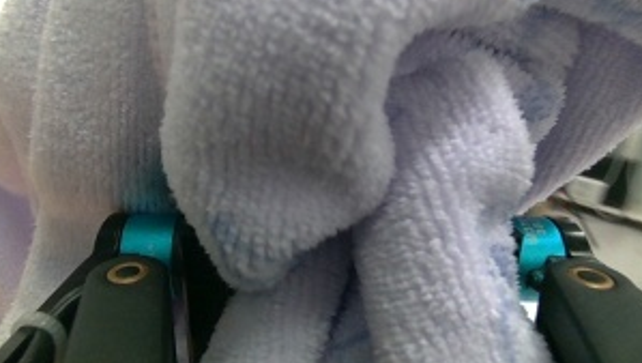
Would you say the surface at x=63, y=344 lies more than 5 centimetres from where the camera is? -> yes
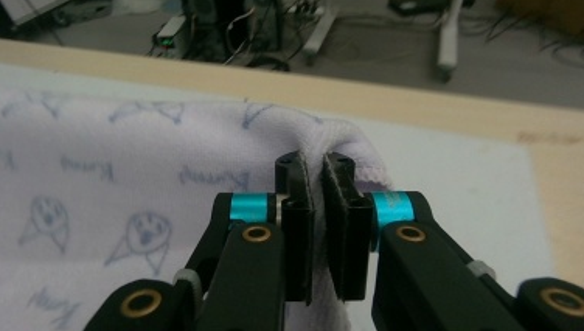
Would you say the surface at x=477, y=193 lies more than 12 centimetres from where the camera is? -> yes
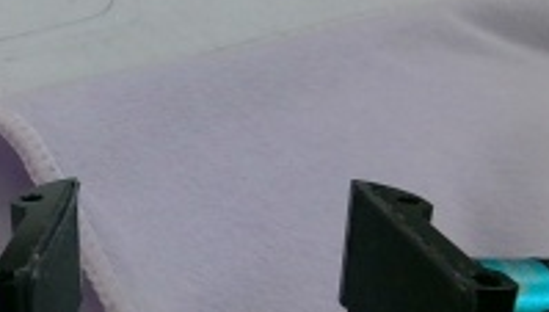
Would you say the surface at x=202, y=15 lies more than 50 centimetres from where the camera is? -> no
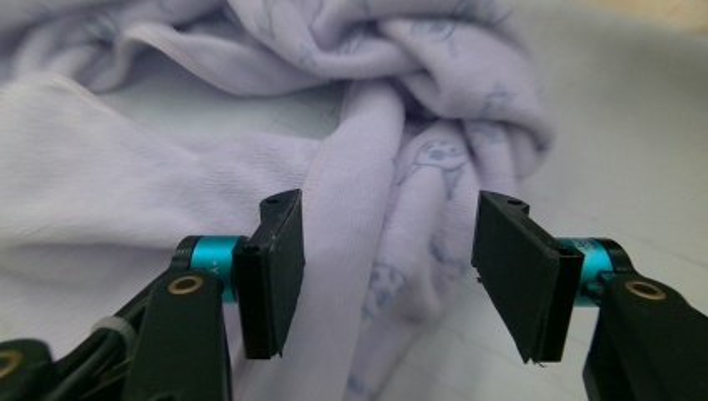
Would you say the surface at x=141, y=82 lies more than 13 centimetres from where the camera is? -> yes
